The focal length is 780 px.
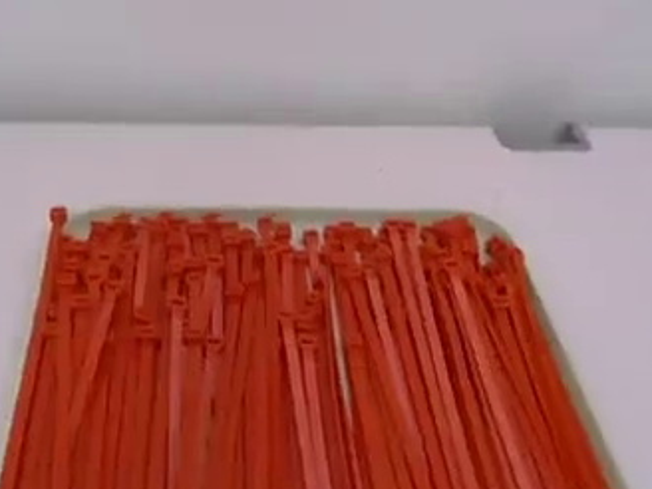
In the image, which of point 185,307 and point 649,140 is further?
point 649,140

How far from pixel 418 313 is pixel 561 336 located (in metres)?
0.078

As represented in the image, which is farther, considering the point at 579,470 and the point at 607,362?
the point at 607,362

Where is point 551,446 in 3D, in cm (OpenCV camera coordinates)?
(10.0, 9.0, 34.6)

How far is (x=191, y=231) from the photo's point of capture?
17.22 inches

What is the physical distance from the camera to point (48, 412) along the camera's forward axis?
0.327 meters

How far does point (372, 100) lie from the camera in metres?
0.583

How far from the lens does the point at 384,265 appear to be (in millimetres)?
433

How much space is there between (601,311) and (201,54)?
1.015ft

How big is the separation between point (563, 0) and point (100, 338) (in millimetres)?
397

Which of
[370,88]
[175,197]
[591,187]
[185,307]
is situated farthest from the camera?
[370,88]

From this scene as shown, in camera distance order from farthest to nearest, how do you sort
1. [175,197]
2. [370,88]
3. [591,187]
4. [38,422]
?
[370,88] → [591,187] → [175,197] → [38,422]

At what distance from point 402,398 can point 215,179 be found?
206 millimetres

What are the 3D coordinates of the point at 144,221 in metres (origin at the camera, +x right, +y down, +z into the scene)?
(-0.104, -0.013, 0.439)

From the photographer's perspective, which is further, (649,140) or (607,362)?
(649,140)

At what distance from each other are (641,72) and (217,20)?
0.315 metres

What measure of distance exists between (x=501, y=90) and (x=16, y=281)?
37.5cm

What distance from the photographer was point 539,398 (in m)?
0.368

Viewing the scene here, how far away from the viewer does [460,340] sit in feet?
1.290

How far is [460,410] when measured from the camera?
0.360 meters

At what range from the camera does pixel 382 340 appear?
38.7cm

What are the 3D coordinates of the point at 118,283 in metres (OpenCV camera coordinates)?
(-0.107, 0.020, 0.391)

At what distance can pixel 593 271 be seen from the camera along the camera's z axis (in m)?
0.462
